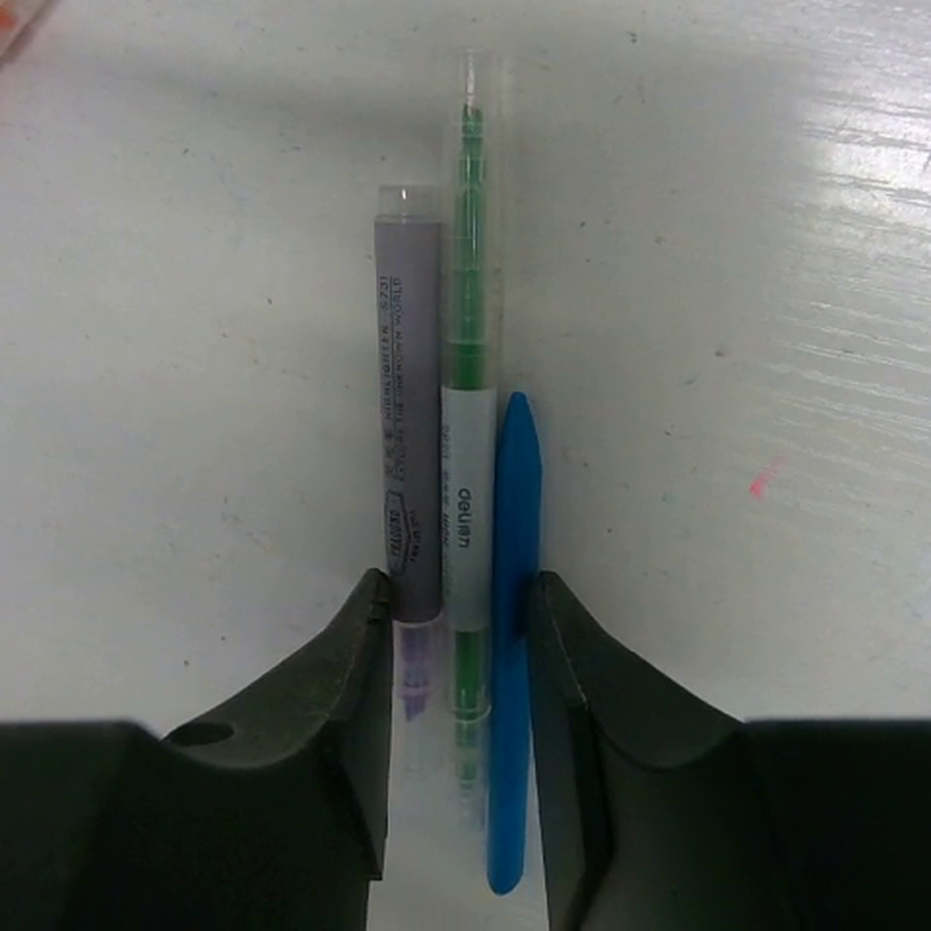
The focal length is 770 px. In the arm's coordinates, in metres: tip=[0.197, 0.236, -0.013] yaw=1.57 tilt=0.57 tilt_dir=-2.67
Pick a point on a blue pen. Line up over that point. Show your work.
Blue pen: pixel (518, 466)
Going straight down, the gripper lands at: (464, 590)
Gap right in the image: about 0.010 m
Gap up in the image: about 0.026 m
Image right, in the arm's axes = (cos(yaw), sin(yaw)) = (cos(1.57), sin(1.57)) = (0.001, 1.000)
Image up, in the arm's axes = (-sin(yaw), cos(yaw)) = (-1.000, 0.001)
Move = gap right * image right + gap up * image up = 0.010 * (0.001, 1.000) + 0.026 * (-1.000, 0.001) = (-0.026, 0.010) m
Target = tip + move = (0.197, 0.236) + (-0.026, 0.010) = (0.171, 0.246) m
Length of the move = sqrt((-0.026)^2 + 0.010^2) = 0.028 m
Lined up before the move (within 0.02 m)? 0.028 >= 0.02, so no
